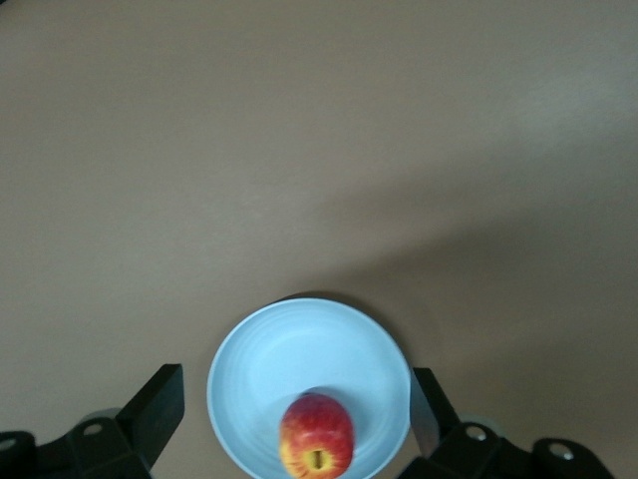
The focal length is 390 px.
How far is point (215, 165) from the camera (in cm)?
38.5
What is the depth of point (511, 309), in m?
0.38
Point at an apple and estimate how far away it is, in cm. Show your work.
Pixel: (317, 438)
Edge pixels: (279, 436), (354, 436)
Size in the image = 354 - 279 = 75 px
True size ≈ 6.8 cm
Depth = focal length * true size / size in the image = 390 * 6.8 / 75 = 35.4 cm
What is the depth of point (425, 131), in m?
0.37
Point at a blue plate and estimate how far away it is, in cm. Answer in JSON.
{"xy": [299, 349], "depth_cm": 38.9}
